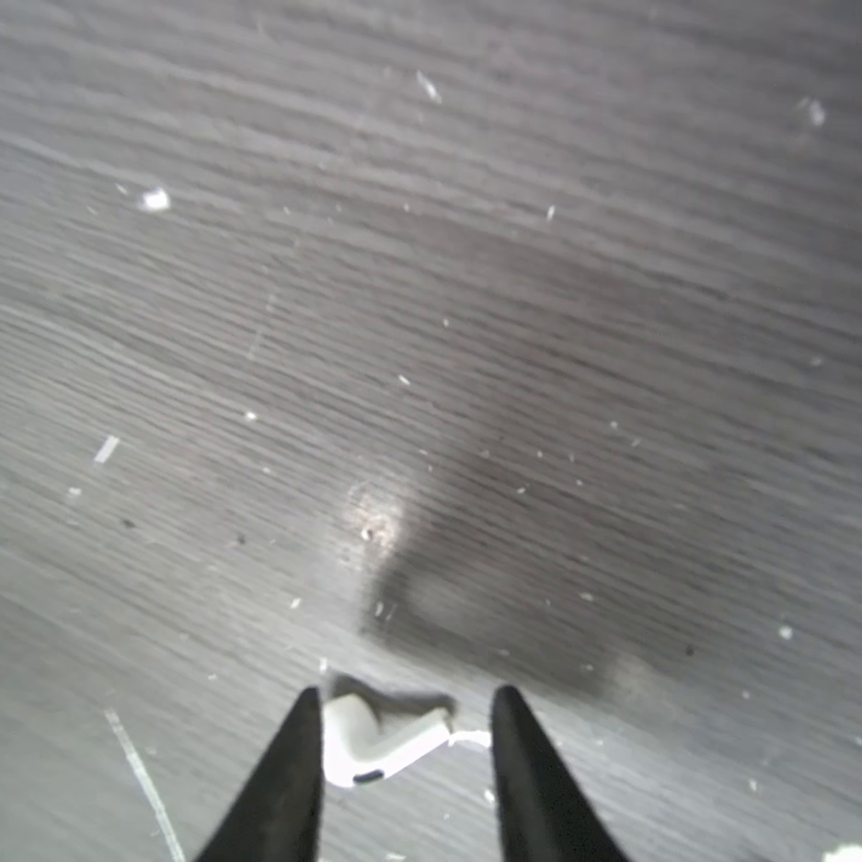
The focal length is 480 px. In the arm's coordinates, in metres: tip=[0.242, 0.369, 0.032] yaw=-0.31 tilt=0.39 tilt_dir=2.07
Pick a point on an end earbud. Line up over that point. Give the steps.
End earbud: pixel (359, 736)
Where the gripper would land: (427, 656)
Offset right in the picture ≈ -0.015 m
Offset up in the picture ≈ -0.019 m
Picture right, in the arm's axes = (cos(yaw), sin(yaw)) = (cos(-0.31), sin(-0.31)) = (0.952, -0.305)
Picture up, in the arm's axes = (-sin(yaw), cos(yaw)) = (0.305, 0.952)
Move = offset right × picture right + offset up × picture up = -0.015 × (0.952, -0.305) + (-0.019) × (0.305, 0.952) = (-0.020, -0.014) m
Goal = tip + move = (0.242, 0.369) + (-0.020, -0.014) = (0.222, 0.355) m
Distance to move = √((-0.020)² + (-0.014)²) = 0.024 m
Lined up to begin with (within 0.02 m)? 0.024 ≥ 0.02, so no
